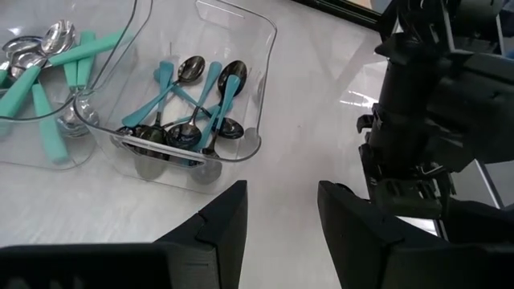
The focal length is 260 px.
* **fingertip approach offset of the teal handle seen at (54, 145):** 16.7 centimetres.
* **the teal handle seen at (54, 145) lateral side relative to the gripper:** Left.
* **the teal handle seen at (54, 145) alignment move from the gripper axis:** Left: 23.5 centimetres, down: 3.9 centimetres.
